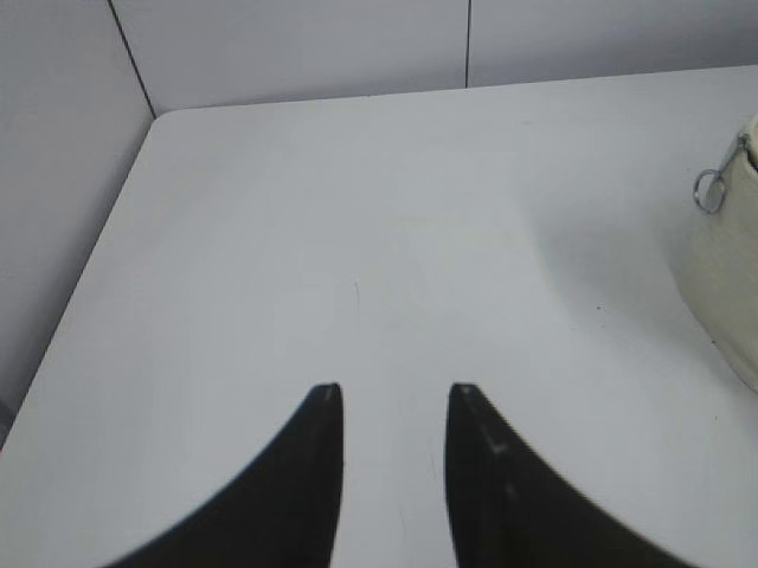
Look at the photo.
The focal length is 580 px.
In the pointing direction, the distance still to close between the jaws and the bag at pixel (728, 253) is 0.262 metres.
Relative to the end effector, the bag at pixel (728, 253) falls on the right.
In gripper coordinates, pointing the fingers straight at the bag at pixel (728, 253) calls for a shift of 0.223 metres to the right and 0.055 metres down.
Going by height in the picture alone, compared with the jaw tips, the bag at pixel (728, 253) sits higher.
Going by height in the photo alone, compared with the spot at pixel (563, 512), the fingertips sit higher.
